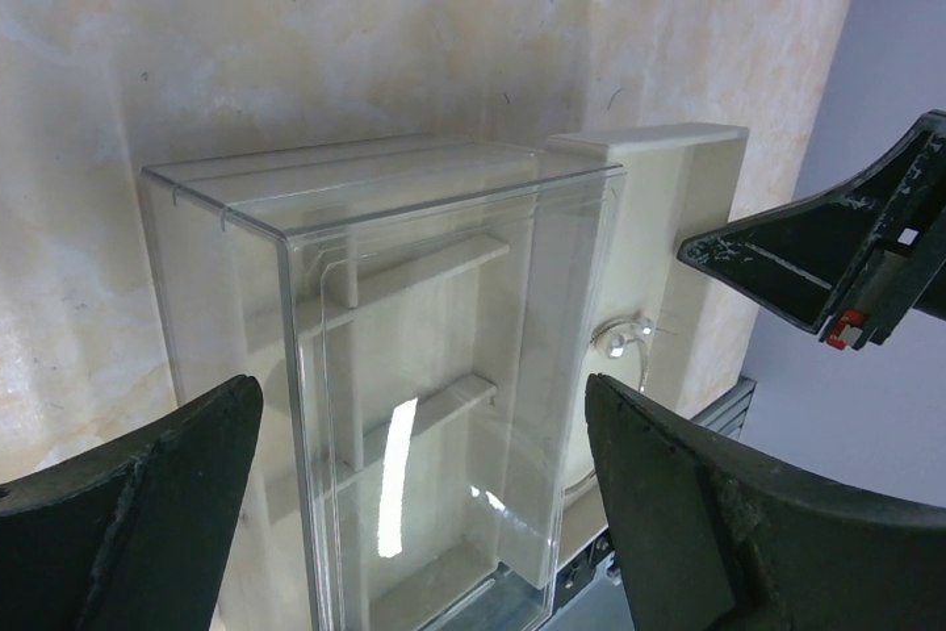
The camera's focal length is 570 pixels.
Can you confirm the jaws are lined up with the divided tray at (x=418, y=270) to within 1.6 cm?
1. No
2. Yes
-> 1
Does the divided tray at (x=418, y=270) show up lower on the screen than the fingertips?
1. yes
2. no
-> 2
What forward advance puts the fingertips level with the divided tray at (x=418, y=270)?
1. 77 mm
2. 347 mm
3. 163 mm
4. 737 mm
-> 1
